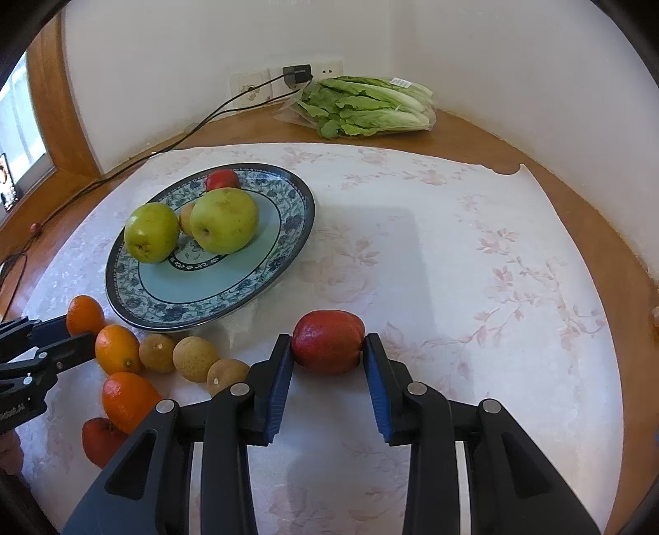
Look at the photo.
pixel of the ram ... not visible
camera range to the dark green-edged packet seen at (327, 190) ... can't see any dark green-edged packet
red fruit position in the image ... (328, 348)
